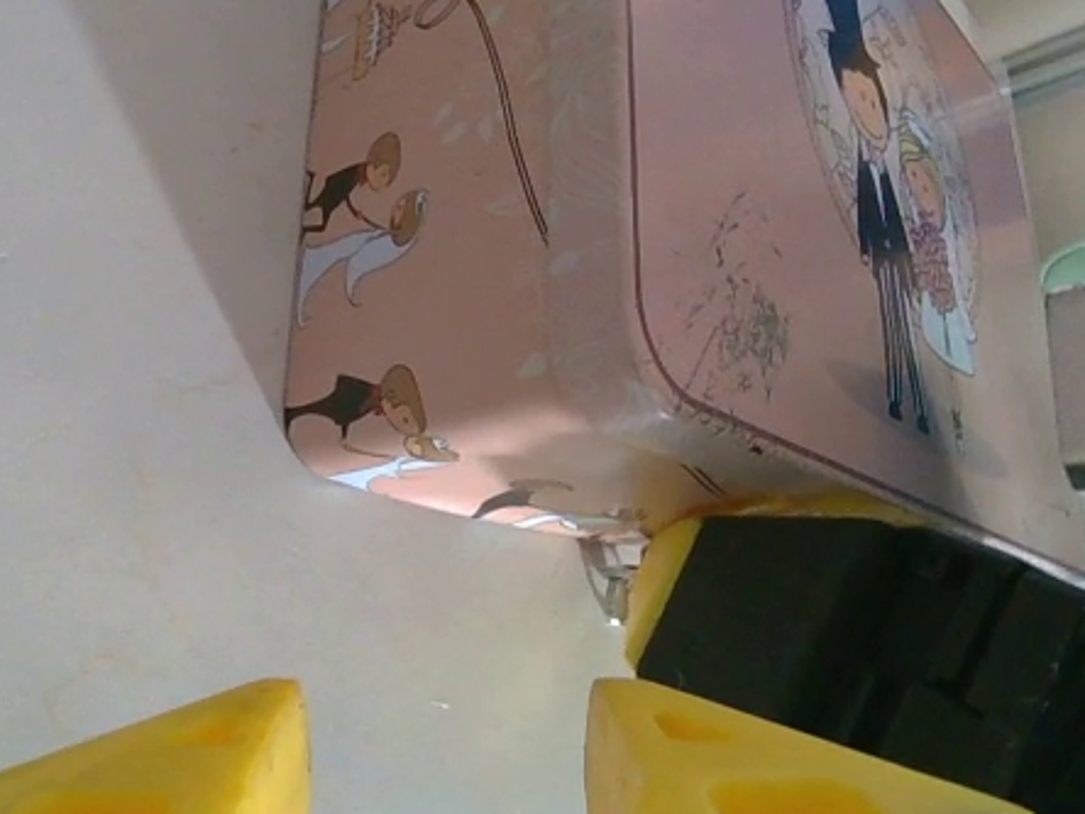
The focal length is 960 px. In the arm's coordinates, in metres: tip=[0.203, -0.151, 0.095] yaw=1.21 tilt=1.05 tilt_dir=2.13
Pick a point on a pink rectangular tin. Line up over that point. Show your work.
Pink rectangular tin: pixel (724, 152)
Spot straight below the gripper: (49, 713)
Offset right in the picture ≈ 0.069 m
Offset up in the picture ≈ 0.090 m
Picture right, in the arm's axes = (cos(yaw), sin(yaw)) = (cos(1.21), sin(1.21)) = (0.353, 0.936)
Picture up, in the arm's axes = (-sin(yaw), cos(yaw)) = (-0.936, 0.353)
Move = offset right · picture right + offset up · picture up = 0.069 · (0.353, 0.936) + 0.090 · (-0.936, 0.353) = (-0.060, 0.096) m
Goal = tip + move = (0.203, -0.151) + (-0.060, 0.096) = (0.143, -0.055) m
Distance to move = √((-0.060)² + 0.096²) = 0.113 m
Lined up already (within 0.02 m)? 0.113 ≥ 0.02, so no
